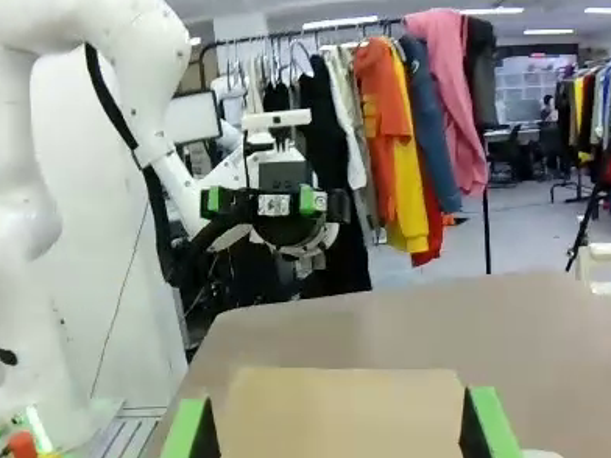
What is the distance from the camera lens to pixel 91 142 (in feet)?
5.79

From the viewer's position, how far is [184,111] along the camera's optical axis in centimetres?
133.6

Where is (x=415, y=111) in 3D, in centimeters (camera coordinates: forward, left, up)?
(183.0, -36.3, 39.4)

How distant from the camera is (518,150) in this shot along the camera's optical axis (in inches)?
237.72

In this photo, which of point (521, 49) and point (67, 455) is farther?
point (521, 49)

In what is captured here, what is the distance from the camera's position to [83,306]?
1.80m

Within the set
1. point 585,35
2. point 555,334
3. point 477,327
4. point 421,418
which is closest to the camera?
point 421,418

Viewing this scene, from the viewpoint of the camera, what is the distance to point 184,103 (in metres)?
1.33

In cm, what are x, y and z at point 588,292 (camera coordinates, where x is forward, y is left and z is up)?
(79.4, -43.7, -9.5)

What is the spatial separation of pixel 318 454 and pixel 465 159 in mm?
1766

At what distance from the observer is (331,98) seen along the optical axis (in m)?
1.88

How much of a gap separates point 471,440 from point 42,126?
1838 mm

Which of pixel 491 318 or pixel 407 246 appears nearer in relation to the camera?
pixel 491 318

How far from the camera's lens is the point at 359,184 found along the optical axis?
1882 mm

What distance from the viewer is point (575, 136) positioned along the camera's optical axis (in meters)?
4.52

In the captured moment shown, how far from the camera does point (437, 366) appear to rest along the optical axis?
2.116ft

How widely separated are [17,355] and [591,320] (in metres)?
0.81

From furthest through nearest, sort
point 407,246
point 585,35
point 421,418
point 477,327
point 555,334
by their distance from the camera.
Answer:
point 585,35 → point 407,246 → point 477,327 → point 555,334 → point 421,418

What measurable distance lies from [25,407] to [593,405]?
29.87 inches

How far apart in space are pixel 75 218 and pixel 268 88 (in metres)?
0.81

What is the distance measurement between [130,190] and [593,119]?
393.8 centimetres

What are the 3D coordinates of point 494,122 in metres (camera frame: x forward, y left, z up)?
(2.002, -0.702, 0.403)

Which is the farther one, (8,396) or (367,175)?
(367,175)
